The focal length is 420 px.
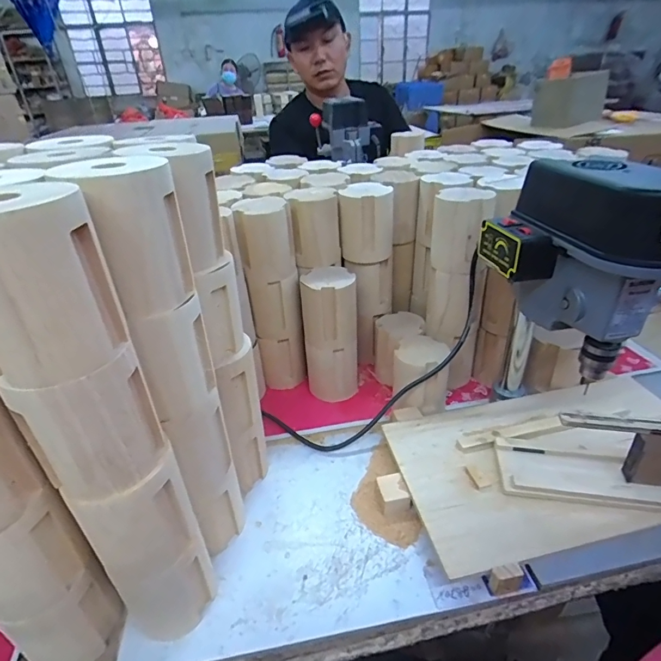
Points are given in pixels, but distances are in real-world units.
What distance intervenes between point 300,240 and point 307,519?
1.219 ft

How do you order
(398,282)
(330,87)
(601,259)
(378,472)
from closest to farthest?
1. (601,259)
2. (378,472)
3. (398,282)
4. (330,87)

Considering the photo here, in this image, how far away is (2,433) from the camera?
280 mm

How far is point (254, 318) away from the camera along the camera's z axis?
635mm

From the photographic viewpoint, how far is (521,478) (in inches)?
18.71

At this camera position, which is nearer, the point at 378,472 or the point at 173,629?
the point at 173,629

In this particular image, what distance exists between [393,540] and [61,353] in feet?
1.254

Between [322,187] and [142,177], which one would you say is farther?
[322,187]

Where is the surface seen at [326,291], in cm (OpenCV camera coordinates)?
(-0.5, -5.3, 57.1)

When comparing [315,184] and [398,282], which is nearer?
[315,184]

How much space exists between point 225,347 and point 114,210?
192mm

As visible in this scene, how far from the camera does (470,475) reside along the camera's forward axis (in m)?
0.493

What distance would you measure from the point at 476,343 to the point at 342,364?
0.716 ft

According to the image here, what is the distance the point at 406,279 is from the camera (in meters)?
0.735

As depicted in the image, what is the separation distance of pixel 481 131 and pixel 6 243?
57.78 inches

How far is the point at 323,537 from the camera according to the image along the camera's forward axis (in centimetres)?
47.4

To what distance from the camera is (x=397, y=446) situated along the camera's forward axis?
539 mm

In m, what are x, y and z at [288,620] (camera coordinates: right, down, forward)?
(-0.040, 0.277, 0.400)

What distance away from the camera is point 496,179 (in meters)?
0.630

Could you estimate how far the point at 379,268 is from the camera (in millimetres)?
650

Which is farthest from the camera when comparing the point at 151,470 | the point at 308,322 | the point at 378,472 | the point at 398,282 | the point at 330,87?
the point at 330,87

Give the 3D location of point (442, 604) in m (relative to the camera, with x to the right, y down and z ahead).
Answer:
(0.109, 0.267, 0.408)

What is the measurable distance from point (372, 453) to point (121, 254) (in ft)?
1.356
